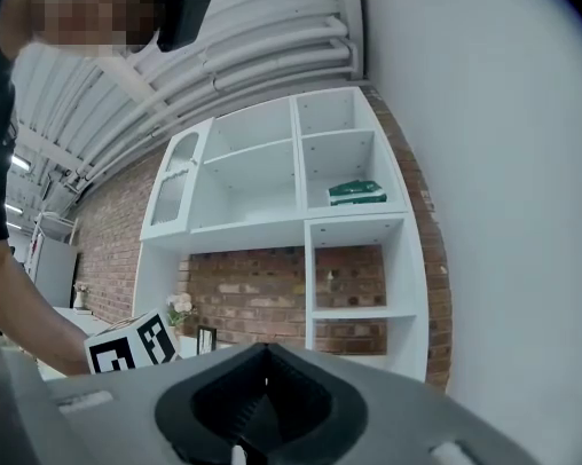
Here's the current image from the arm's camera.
* **the spot at pixel (149, 277) camera distance:** 62 cm.
* **the spot at pixel (407, 157) depth from viewpoint:** 91 cm.
* **camera depth of the spot at pixel (285, 222):** 53 cm.
* **distance to the spot at pixel (282, 328) minus distance to the spot at pixel (404, 325):** 28 cm.
